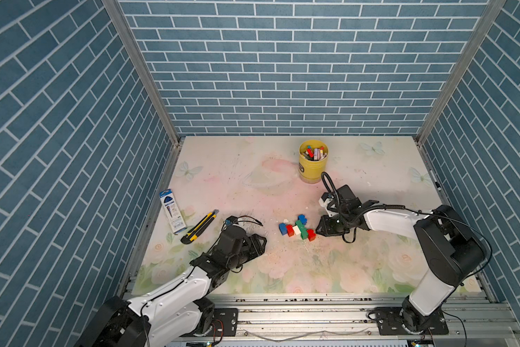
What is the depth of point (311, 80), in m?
1.028
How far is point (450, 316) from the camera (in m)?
0.686
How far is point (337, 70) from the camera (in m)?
0.994
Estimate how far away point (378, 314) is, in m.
0.763
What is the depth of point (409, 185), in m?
1.093
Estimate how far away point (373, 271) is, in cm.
85.4
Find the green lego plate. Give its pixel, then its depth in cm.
(303, 229), 90.9 cm
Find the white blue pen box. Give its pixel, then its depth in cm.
(174, 216), 95.9 cm
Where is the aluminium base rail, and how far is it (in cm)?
(272, 326), 74.7 cm
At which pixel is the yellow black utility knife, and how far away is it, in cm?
(192, 235), 90.5 cm
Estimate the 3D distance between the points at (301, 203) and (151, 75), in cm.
77.1
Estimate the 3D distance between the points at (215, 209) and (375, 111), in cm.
80.0
